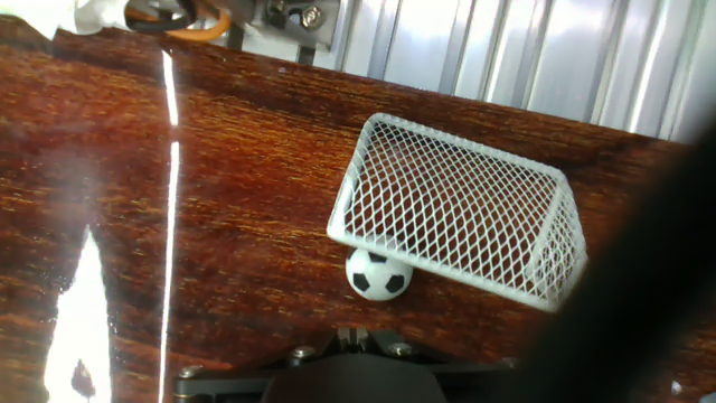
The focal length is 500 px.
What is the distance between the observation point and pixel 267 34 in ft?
0.85

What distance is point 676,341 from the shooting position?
0.29 metres

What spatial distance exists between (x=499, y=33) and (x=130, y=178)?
219 millimetres

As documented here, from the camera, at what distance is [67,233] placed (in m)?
0.29

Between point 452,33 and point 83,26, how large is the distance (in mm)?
193

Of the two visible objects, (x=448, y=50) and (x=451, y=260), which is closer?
(x=451, y=260)

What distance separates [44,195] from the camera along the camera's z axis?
288 millimetres

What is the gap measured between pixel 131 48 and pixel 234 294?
14.8cm

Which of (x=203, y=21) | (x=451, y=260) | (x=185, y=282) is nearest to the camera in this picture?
(x=451, y=260)

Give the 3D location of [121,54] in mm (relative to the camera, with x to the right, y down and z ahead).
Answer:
(-131, -78, 278)

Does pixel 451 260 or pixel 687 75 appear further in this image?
pixel 687 75

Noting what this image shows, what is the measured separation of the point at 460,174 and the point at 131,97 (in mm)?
186

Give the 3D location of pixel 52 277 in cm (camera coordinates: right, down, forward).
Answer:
(-17.9, 4.6, 29.4)

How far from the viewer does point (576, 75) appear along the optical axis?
0.902ft

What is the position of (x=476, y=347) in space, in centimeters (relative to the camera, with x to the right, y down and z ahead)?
(6.6, 8.6, 29.0)

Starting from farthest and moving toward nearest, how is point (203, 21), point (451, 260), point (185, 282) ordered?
point (185, 282)
point (203, 21)
point (451, 260)

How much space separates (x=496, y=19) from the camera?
27.4cm

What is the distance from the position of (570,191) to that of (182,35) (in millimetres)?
223

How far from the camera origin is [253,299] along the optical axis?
0.29 m

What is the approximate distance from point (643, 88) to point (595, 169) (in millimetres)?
50

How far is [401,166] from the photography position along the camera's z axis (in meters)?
0.27

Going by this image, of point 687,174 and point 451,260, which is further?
point 687,174

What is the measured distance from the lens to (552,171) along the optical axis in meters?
0.28
